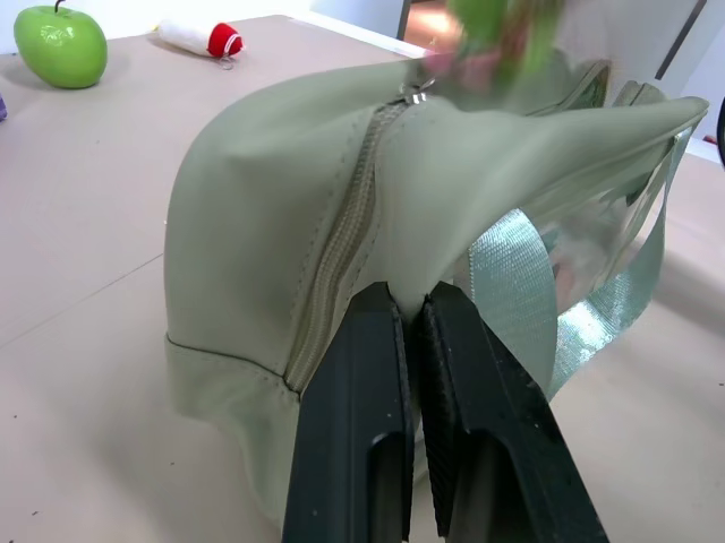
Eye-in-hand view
**Question:** From the camera's view, the slider is on which side of the red cap at pixel column 222, row 41: left or right?
**Answer:** right

**Question:** Suppose the camera were aimed squarely at the red cap at pixel column 222, row 41. Which way, left or right, should it pan to center the slider?
**Answer:** right

**Question:** If you moved straight from the lens to each object at the same pace, which trip, to the red cap at pixel column 222, row 41 or the slider, would be quicker?
**Answer:** the slider

